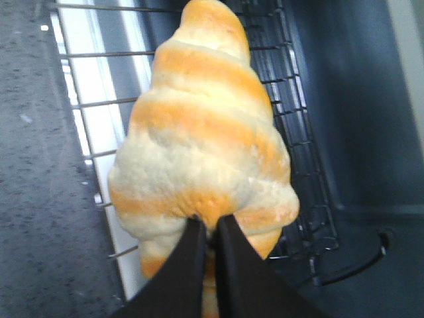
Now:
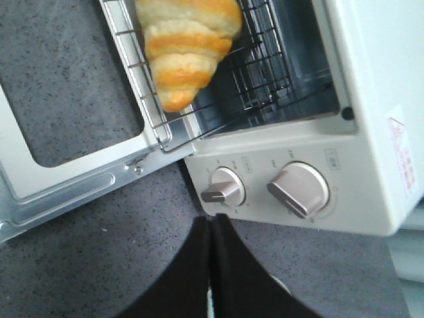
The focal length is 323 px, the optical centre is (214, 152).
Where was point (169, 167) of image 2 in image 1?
out of view
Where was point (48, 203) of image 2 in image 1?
out of view
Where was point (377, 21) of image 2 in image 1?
out of view
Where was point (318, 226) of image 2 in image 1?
out of view
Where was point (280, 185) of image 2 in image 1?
out of view
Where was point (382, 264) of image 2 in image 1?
out of view
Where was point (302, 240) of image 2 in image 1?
out of view
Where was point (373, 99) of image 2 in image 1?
out of view
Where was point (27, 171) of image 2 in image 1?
out of view
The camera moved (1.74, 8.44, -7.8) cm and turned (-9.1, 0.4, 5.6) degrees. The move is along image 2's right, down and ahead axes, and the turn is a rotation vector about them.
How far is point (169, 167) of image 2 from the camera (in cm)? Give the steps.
Match in image 1: out of view, so can't triangulate
Estimated depth: about 34.0 cm
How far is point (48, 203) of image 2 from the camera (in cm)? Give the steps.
Match in image 1: out of view, so can't triangulate
Estimated depth: about 23.4 cm
